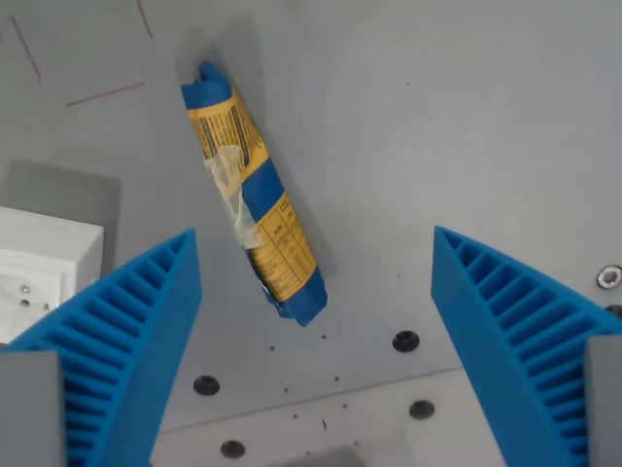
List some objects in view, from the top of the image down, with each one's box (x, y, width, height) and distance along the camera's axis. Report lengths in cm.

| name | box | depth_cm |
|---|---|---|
| blue yellow wrapped package | [182, 62, 146, 264] | 32.3 |
| white plastic box | [0, 207, 104, 135] | 31.1 |
| metal screw | [192, 376, 29, 21] | 40.6 |

